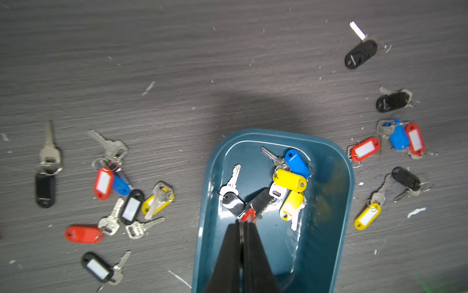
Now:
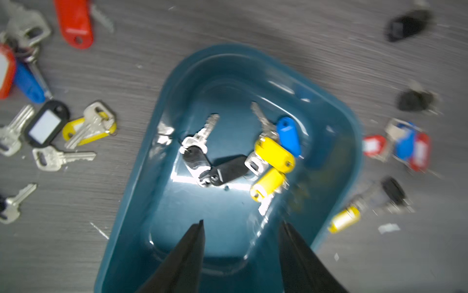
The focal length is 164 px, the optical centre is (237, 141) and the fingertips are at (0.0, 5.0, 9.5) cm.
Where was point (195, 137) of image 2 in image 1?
[228, 185]
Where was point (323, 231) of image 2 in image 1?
[349, 232]
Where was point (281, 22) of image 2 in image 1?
[265, 88]
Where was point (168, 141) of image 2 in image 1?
[211, 194]
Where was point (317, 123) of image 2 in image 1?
[313, 149]
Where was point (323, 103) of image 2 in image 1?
[310, 142]
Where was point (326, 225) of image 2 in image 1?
[348, 227]
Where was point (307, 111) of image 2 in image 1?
[303, 144]
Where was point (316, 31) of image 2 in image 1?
[292, 84]
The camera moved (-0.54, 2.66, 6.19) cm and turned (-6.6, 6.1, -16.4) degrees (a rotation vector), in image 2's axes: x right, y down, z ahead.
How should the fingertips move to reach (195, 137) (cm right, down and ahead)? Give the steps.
In image 1: (228, 185)
Lens distortion: small, but non-square pixels can throw off triangulation
Depth ≈ 17.2 cm
Right of the camera = (x - centre x) * depth / focal length = (195 - 237) * 17.2 / 164 = -4.4 cm
Down from the camera = (y - centre y) * depth / focal length = (137 - 141) * 17.2 / 164 = -0.4 cm
From the fingertips = (right, down, depth) - fingertips = (-4.4, -0.4, 17.2) - (0.0, 5.0, 9.5) = (-4.4, -5.4, 7.7) cm
Is that point where the fingertips would close? no
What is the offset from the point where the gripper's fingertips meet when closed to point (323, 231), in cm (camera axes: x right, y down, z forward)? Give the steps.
In image 1: (349, 232)
Lens distortion: small, but non-square pixels can throw off triangulation
Depth ≈ 14.4 cm
Right of the camera ≈ 7.6 cm
Down from the camera ≈ 7.4 cm
From the fingertips = (right, down, depth) - fingertips = (7.6, 7.4, 14.4) - (0.0, 5.0, 9.5) = (7.6, 2.4, 4.9) cm
Is that point where the fingertips would close? no
